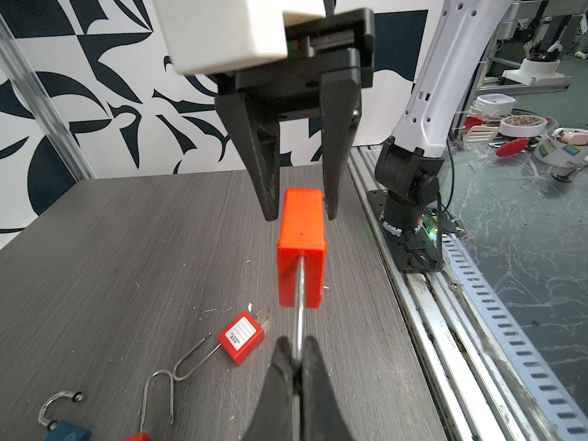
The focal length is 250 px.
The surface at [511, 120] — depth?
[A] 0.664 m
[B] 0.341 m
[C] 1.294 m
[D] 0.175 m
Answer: A
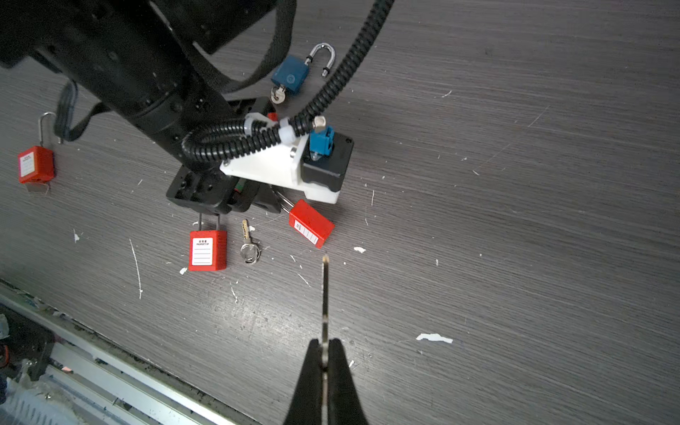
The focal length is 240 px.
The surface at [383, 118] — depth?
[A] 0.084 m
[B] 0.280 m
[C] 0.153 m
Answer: B
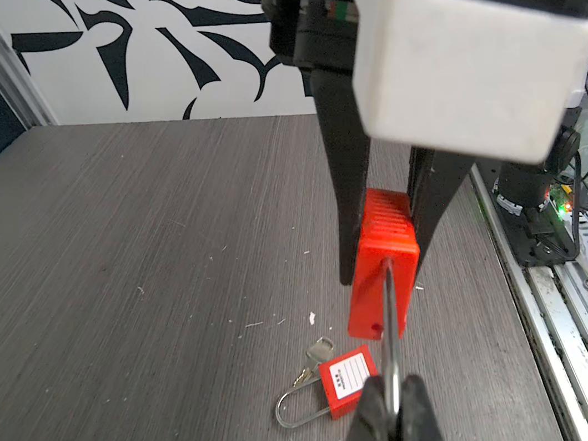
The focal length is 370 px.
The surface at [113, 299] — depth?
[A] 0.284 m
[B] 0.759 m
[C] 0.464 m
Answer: C
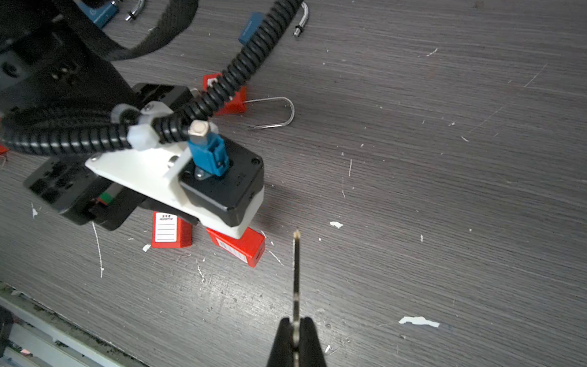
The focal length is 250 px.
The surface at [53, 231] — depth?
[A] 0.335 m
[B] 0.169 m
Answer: A
